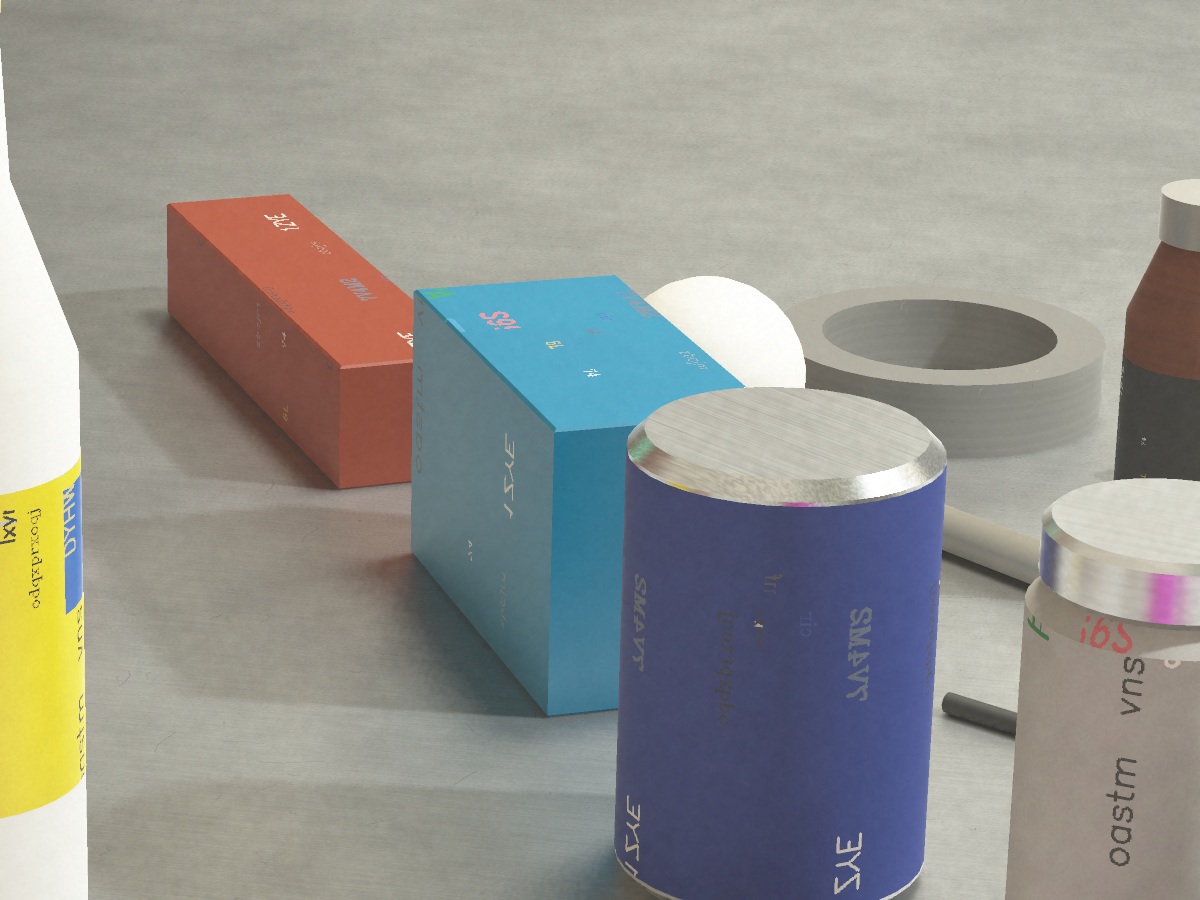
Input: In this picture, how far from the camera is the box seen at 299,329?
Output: It's about 121.6 cm away.
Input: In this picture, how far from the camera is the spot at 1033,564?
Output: It's about 112.6 cm away.
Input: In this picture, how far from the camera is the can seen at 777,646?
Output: It's about 89.3 cm away.
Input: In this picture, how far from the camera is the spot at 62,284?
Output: It's about 138.8 cm away.
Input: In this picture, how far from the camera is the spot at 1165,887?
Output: It's about 84.5 cm away.
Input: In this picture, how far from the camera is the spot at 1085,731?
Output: It's about 84.0 cm away.
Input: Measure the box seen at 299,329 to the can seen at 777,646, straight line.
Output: My estimate is 35.9 cm.
